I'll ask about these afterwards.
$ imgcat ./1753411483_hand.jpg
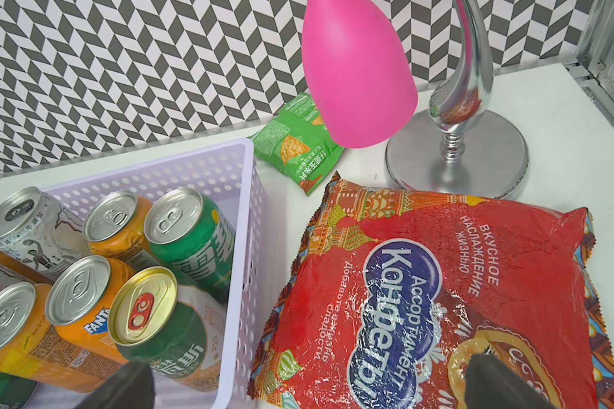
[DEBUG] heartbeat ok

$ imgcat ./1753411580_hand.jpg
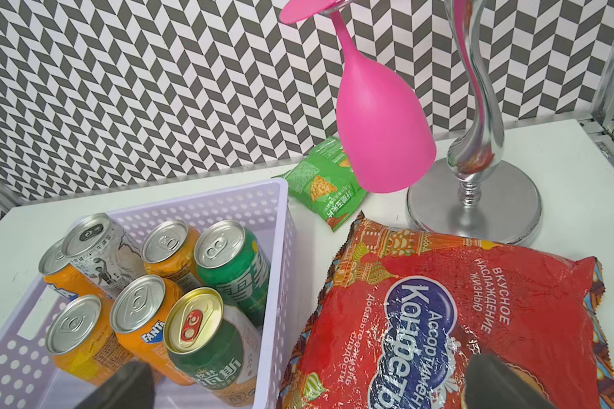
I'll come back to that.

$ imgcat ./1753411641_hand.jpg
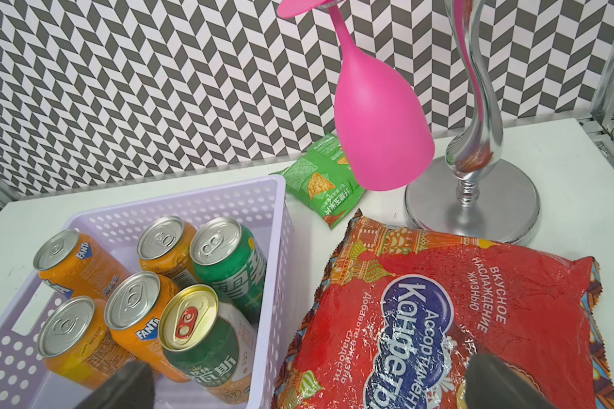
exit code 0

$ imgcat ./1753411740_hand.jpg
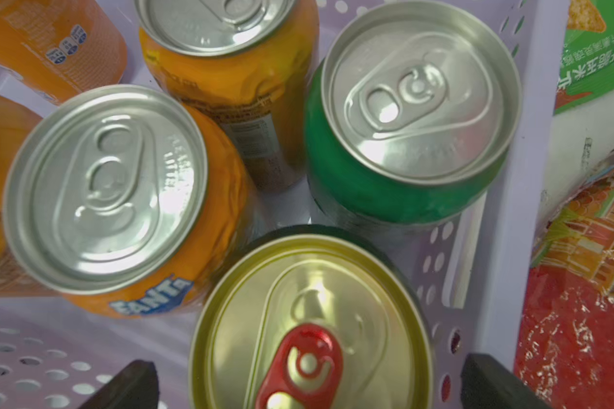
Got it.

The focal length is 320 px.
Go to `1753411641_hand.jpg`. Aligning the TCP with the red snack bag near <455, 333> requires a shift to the right.
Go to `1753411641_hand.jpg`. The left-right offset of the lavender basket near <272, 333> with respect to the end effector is 18 millimeters to the left.
